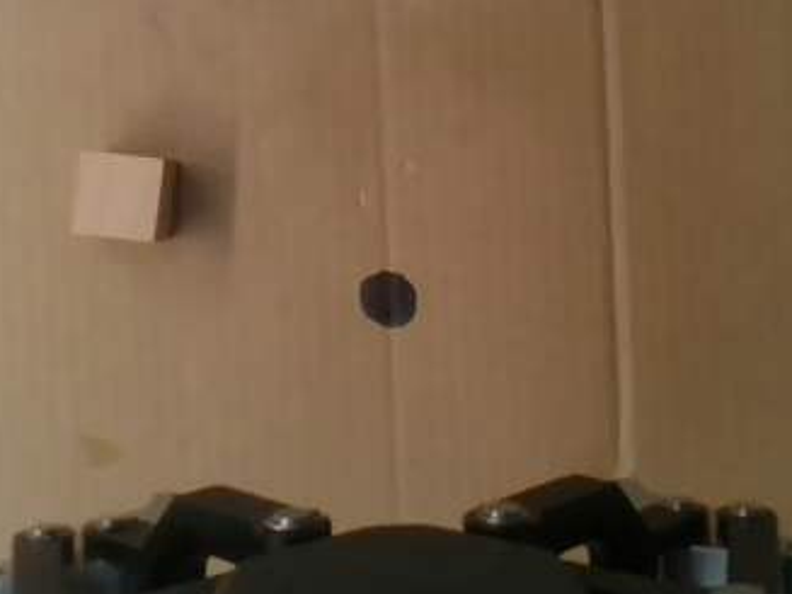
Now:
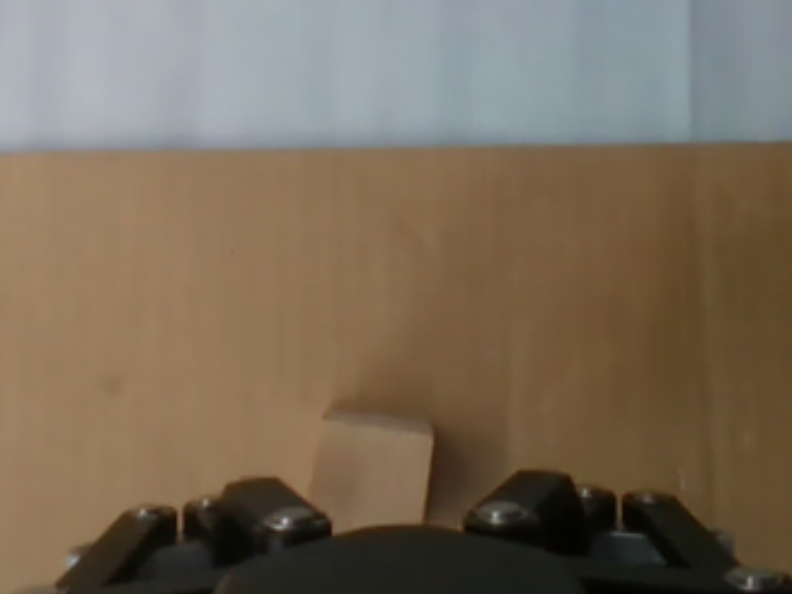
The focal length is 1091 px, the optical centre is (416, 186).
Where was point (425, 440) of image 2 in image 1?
[157, 160]
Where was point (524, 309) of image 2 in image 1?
[247, 78]
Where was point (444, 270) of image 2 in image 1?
[187, 51]
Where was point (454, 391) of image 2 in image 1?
[196, 139]
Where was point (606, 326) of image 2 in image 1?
[308, 90]
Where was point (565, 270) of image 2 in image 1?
[277, 49]
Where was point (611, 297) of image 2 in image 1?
[312, 68]
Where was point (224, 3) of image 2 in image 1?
out of view
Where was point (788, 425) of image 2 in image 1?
[439, 158]
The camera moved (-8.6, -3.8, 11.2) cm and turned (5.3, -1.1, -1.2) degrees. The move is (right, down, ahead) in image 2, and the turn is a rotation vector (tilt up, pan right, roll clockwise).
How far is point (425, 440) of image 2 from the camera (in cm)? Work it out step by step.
Match in image 1: (157, 160)
Lens distortion: small
Without the rotation = (157, 160) rotated by (-5.3, 1.1, 1.2) degrees = (178, 256)
Shift in x = 178 - 425 = -247 px
Pixels from centre = 178 - 416 = -238 px
Depth = (focal length * move right - pixels from centre * move ahead) / shift = (1091 * (-8.6) - (-238) * 11.2) / (-247) = (-9382.6 - (-2665.6)) / (-247) = -6717 / (-247) = 27.2 cm
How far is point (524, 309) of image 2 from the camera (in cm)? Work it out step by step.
Match in image 1: (247, 78)
Lens distortion: small
Without the rotation = (247, 78) rotated by (-5.3, 1.1, 1.2) degrees = (270, 176)
Shift in x = 270 - 524 = -254 px
Pixels from centre = 270 - 416 = -146 px
Depth = (focal length * move right - pixels from centre * move ahead) / shift = (1091 * (-8.6) - (-146) * 11.2) / (-254) = (-9382.6 - (-1635.2)) / (-254) = -7747.4 / (-254) = 30.5 cm
